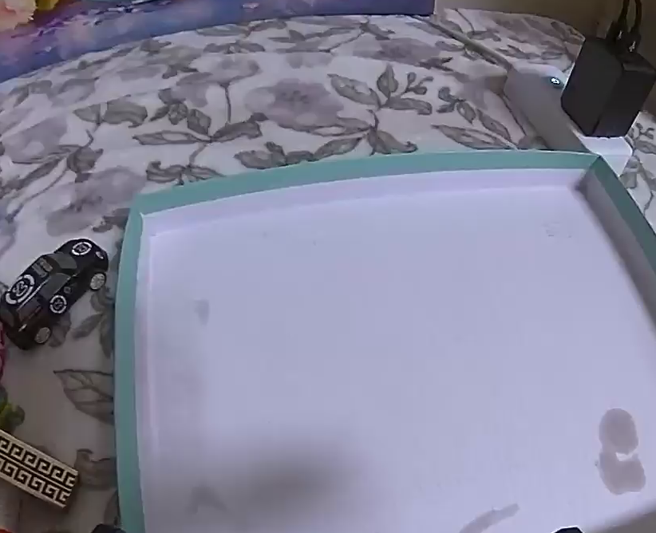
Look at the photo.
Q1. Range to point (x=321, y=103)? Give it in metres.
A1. 0.36 metres, roughly.

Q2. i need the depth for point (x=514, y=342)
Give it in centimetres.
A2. About 23 centimetres from the camera.

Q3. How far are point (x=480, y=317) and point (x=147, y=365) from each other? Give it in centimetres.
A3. About 17 centimetres, straight-line.

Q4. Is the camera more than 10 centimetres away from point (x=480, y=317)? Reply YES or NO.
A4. YES.

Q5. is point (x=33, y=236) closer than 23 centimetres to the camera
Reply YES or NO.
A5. NO.

